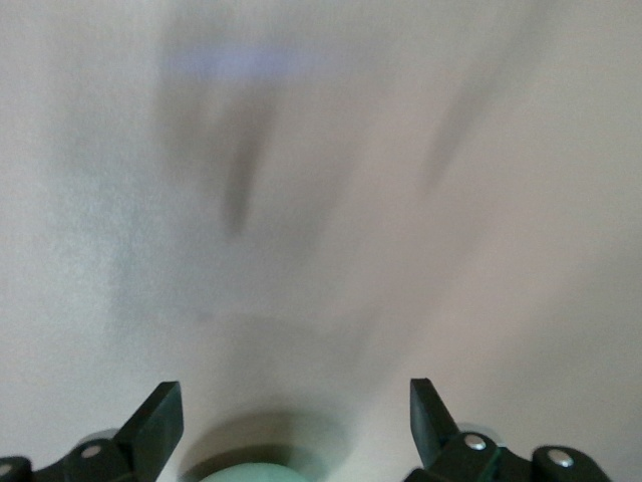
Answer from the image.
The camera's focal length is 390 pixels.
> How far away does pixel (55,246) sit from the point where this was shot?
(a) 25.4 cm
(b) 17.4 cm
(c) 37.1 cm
b
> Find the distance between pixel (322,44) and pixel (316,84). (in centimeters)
1.5 cm
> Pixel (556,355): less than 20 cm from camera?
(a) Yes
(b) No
b
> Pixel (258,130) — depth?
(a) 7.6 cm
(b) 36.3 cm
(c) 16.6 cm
c
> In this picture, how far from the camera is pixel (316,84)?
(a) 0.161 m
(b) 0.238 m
a
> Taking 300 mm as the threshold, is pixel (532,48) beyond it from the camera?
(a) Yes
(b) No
b
